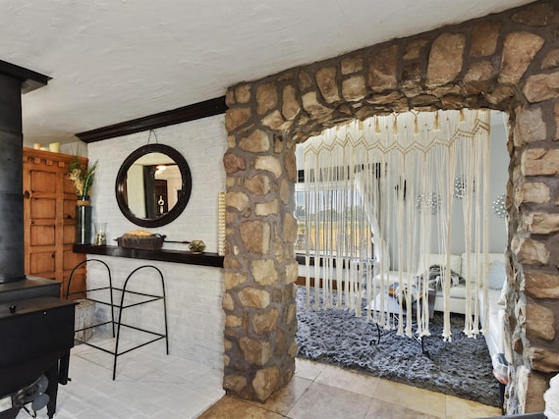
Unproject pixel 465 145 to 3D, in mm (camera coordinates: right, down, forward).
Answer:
(1488, -511, 2499)

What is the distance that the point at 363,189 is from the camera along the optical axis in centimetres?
313

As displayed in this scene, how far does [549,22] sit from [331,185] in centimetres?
222

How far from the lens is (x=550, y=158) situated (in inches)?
54.9

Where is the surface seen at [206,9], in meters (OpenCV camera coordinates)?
(-0.34, -0.94, 1.50)

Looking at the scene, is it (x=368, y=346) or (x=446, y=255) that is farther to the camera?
(x=368, y=346)

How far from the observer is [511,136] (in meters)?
1.76

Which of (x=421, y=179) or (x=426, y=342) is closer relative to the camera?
(x=421, y=179)

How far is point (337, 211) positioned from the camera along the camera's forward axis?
135 inches

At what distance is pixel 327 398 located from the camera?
234cm

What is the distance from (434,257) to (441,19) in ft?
11.1

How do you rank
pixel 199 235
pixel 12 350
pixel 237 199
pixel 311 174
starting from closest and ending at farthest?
1. pixel 12 350
2. pixel 237 199
3. pixel 199 235
4. pixel 311 174

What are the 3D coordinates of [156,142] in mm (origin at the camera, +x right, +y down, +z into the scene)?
(-1220, -666, 3202)

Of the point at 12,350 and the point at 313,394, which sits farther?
the point at 313,394

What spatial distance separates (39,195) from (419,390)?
4135mm

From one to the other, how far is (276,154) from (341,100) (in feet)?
2.01

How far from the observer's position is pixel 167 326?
10.0ft

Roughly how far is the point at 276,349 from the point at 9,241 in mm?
1963

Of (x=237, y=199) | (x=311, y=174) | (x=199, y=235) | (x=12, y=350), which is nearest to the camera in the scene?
(x=12, y=350)

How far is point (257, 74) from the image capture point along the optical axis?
7.21 ft

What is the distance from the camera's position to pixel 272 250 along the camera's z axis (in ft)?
7.67

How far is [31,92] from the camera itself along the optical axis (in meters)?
2.53

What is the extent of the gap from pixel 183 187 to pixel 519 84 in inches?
101
